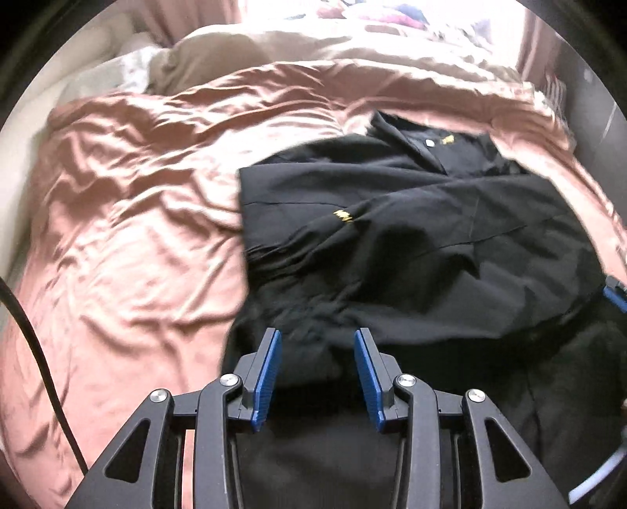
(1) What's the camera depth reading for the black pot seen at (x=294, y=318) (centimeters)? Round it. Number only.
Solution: Not in frame.
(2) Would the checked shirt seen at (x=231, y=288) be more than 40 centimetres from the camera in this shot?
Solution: Not visible.
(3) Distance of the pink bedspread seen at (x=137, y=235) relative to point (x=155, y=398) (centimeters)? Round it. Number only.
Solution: 29
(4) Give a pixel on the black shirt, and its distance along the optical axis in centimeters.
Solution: (x=412, y=243), 19 centimetres
